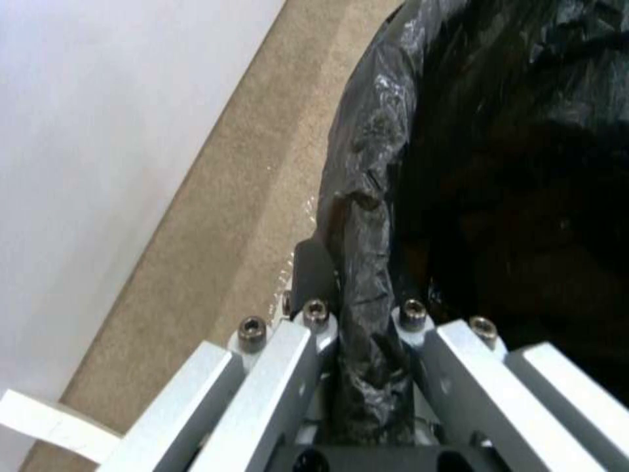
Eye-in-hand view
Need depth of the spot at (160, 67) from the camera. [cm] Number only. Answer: 42.5
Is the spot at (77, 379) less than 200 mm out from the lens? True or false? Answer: false
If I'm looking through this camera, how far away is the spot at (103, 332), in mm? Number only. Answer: 462
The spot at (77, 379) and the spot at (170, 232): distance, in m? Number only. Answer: 0.199
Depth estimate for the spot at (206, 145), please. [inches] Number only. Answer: 23.7
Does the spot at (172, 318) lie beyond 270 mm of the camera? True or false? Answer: true
